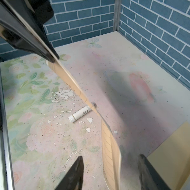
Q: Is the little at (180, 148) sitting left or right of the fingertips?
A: Right
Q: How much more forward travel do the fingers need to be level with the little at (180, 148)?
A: ~18.8 cm
